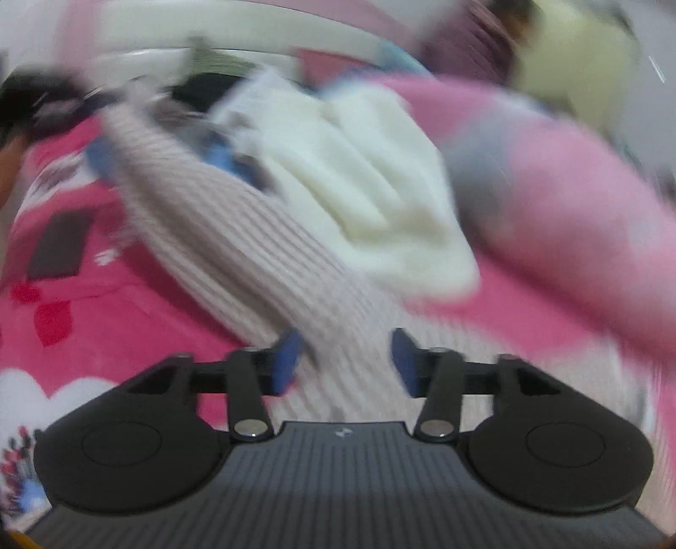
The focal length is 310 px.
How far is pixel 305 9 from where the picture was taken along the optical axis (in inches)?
37.12

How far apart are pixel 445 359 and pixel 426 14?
6.297 ft

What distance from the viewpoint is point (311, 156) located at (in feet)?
1.319

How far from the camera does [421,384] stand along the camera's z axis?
91 mm

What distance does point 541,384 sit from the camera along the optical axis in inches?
2.79

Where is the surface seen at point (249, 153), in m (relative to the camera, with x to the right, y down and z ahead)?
(-0.127, -0.151, 0.387)

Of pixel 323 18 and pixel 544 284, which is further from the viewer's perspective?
pixel 323 18

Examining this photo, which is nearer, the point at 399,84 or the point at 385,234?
the point at 385,234

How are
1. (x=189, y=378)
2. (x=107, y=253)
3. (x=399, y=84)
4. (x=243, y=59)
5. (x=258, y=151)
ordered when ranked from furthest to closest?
(x=243, y=59) → (x=399, y=84) → (x=258, y=151) → (x=107, y=253) → (x=189, y=378)

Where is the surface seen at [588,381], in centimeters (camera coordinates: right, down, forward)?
(29.4, 13.9, 27.3)

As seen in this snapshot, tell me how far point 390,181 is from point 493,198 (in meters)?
0.177

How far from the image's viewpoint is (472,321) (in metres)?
0.369

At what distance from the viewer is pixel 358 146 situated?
16.59 inches

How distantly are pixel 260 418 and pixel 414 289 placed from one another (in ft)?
1.044

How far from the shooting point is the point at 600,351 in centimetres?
33.9

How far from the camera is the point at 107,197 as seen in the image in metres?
0.378

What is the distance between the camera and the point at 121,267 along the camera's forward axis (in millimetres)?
290

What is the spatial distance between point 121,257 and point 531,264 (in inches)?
22.39

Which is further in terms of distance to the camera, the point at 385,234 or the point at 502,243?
the point at 502,243

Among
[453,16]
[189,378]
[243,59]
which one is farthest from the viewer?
[243,59]

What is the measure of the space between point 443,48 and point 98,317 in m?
0.950

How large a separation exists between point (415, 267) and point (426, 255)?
28 millimetres

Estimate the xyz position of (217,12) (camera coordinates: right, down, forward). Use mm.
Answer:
(-451, -899, 766)
